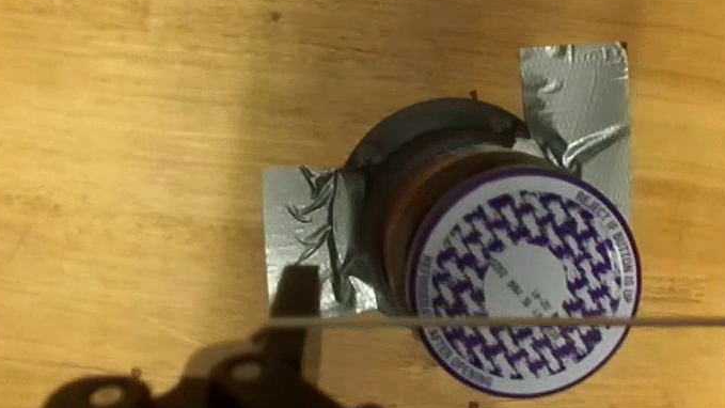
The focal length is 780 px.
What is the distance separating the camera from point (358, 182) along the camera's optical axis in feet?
1.12

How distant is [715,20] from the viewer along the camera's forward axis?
1.122 ft

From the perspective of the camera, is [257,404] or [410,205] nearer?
[257,404]

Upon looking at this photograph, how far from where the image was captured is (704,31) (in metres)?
0.34

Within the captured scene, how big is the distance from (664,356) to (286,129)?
7.92 inches

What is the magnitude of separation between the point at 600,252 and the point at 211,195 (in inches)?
7.28

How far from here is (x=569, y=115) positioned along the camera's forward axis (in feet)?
1.13

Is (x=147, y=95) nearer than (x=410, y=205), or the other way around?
(x=410, y=205)

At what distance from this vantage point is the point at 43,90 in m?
0.33

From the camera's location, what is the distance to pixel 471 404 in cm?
35.8

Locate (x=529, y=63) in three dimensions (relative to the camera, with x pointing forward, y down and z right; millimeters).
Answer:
(340, -62, 73)

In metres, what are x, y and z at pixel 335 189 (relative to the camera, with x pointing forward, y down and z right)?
(0.343, -0.006, -0.012)

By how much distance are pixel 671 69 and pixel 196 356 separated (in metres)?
0.24

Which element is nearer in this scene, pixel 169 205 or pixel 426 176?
pixel 426 176

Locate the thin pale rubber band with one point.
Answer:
[689, 320]

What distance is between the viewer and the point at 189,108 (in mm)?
337

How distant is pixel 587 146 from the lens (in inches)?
13.58

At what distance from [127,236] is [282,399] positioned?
0.25m
